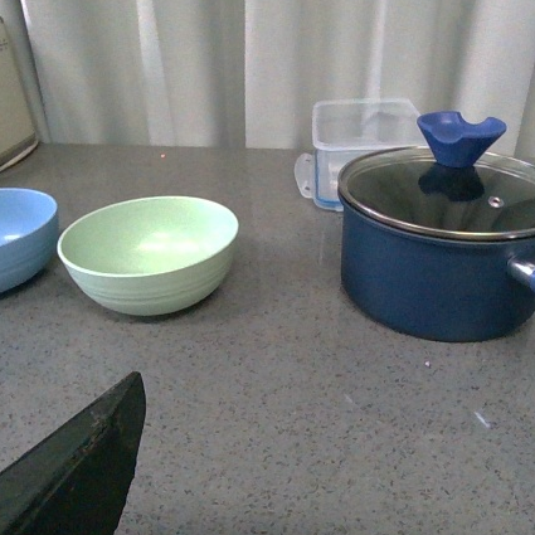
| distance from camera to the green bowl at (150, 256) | 42.9 cm. |
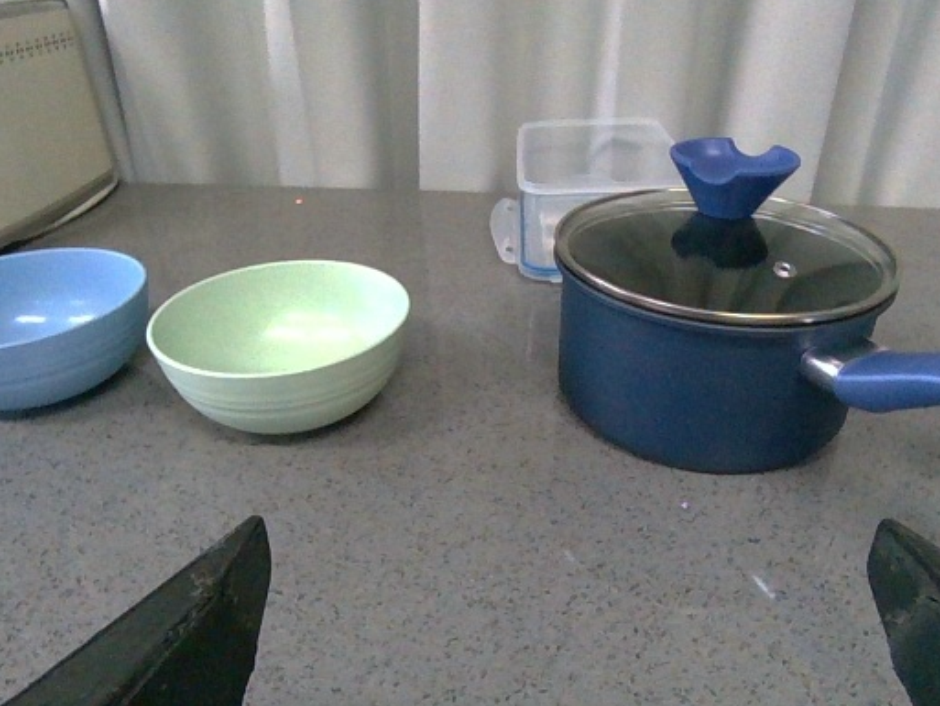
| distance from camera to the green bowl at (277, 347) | 42.9 cm. |
